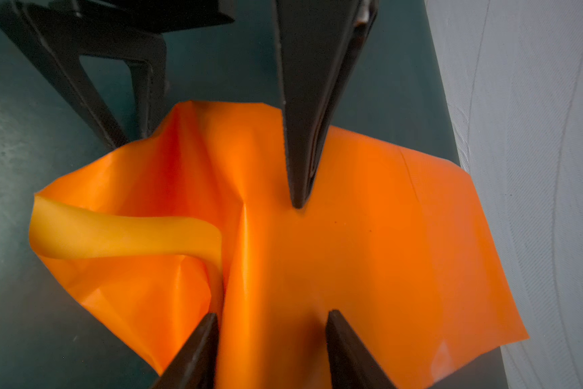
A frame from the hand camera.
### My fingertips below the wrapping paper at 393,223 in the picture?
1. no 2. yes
2

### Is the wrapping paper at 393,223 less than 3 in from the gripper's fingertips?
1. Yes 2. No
2

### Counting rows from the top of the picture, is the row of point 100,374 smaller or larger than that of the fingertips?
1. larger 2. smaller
1

